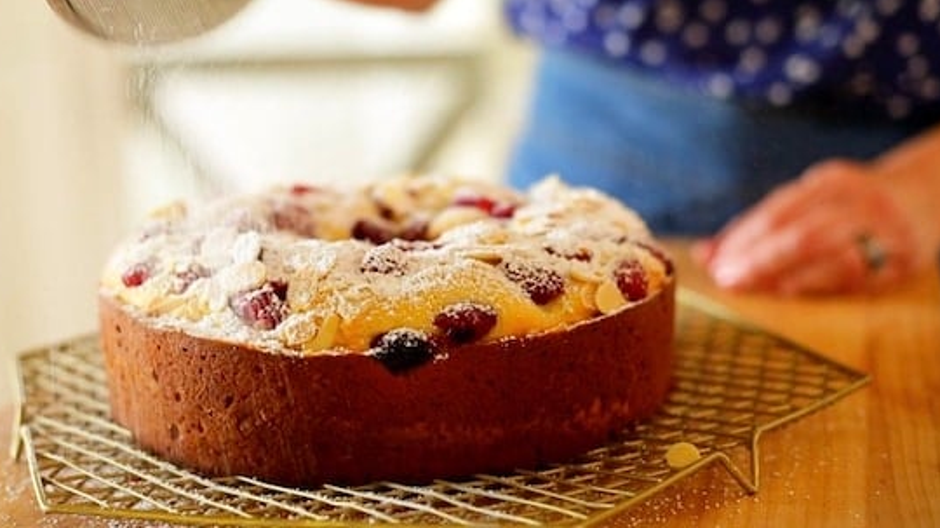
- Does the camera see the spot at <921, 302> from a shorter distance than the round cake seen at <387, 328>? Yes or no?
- No.
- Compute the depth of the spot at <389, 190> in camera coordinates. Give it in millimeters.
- Its depth is about 971 mm.
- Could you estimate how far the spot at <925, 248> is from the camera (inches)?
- I'd say 42.8 in.
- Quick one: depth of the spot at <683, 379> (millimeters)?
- Roughly 923 mm from the viewpoint.
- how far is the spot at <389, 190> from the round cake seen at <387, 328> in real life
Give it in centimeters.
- 17.9 cm or so.
